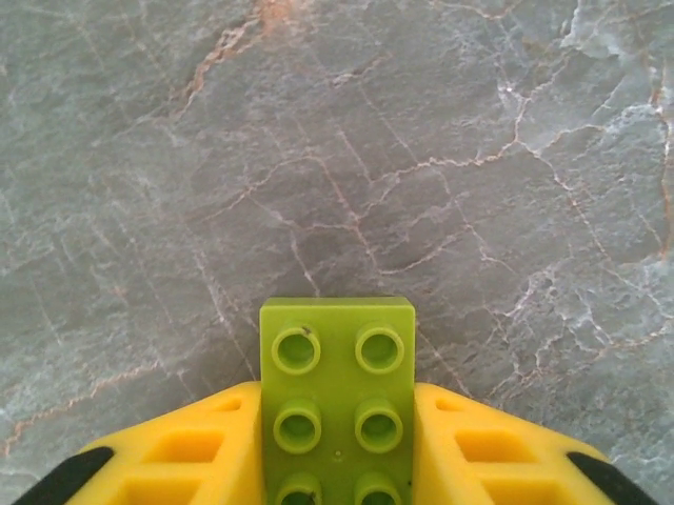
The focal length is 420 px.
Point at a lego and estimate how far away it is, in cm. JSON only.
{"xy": [338, 355], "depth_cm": 8.2}
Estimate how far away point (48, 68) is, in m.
0.089
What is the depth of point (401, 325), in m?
0.082
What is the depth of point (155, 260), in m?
0.092
